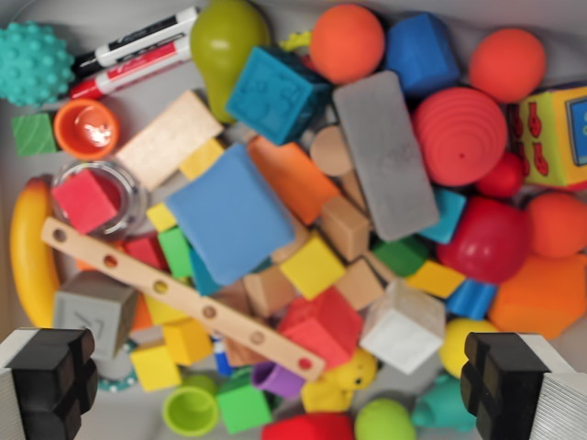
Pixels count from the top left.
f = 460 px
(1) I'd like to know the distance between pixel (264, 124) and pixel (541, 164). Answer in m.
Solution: 0.25 m
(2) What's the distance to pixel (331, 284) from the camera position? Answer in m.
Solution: 0.43 m
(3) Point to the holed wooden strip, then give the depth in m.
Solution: (180, 298), 0.42 m
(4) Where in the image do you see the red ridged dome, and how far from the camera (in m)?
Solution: (459, 136), 0.37 m
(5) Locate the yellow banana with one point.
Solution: (33, 247)
